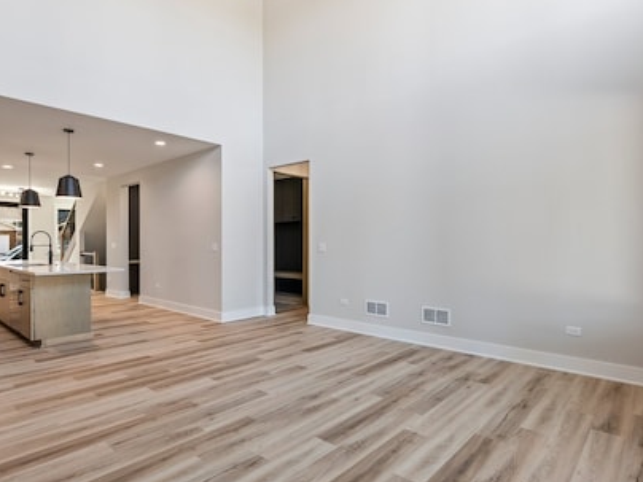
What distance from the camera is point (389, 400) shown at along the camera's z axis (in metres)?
3.14

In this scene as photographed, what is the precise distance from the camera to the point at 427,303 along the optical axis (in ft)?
15.8

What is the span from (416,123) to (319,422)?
355 centimetres

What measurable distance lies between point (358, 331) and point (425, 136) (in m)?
2.57

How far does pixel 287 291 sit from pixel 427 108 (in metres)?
5.49

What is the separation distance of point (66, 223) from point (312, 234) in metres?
8.53

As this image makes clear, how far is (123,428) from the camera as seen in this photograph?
102 inches

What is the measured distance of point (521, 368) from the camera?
400 cm

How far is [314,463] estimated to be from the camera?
223 cm

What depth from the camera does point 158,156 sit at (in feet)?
22.1

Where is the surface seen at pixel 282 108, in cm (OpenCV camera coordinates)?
(-61, -202, 626)

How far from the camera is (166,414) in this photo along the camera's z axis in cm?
280

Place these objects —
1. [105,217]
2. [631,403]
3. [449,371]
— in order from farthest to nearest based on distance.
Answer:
[105,217], [449,371], [631,403]

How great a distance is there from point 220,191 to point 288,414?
4007 millimetres

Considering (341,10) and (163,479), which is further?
(341,10)

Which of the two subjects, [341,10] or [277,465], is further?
[341,10]

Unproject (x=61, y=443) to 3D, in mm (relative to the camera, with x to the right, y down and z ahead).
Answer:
(-1577, 1221, 2388)

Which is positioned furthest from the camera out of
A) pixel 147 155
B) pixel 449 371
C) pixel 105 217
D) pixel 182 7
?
pixel 105 217

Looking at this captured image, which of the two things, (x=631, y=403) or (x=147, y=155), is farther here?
(x=147, y=155)

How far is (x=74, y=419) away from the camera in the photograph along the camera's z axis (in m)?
2.72

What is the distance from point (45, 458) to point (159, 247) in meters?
5.44

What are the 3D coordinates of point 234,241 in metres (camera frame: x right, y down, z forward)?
(-1.35, 0.00, 6.25)

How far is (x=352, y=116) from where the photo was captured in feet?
17.8
